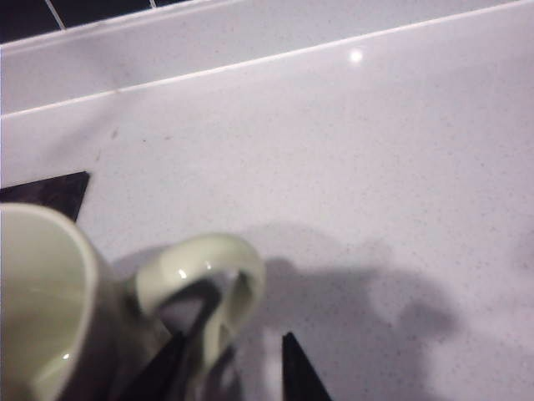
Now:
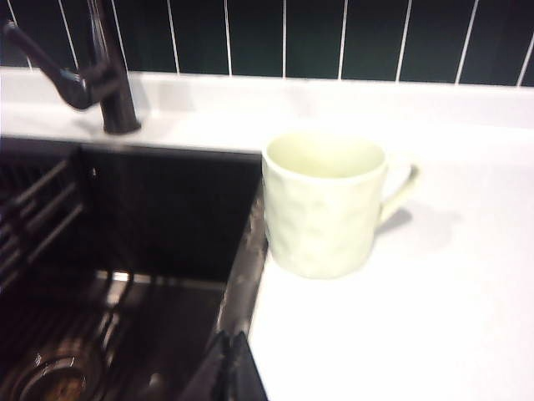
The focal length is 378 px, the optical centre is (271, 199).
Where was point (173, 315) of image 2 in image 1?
out of view
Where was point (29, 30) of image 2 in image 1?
out of view
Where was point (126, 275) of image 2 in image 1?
out of view
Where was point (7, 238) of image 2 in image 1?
out of view
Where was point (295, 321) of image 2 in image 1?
out of view
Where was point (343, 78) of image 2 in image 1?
[159, 2]
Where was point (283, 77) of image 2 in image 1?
[61, 28]
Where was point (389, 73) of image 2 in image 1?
out of view
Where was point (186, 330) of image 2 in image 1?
out of view
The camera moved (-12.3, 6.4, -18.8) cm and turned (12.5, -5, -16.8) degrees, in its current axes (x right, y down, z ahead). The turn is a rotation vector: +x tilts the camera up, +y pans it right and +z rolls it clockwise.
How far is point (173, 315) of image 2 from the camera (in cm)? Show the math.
Match in image 1: out of view, so can't triangulate
Estimated depth ≈ 48.5 cm
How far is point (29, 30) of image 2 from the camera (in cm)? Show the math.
Match in image 1: out of view, so can't triangulate
Estimated depth ≈ 56.3 cm
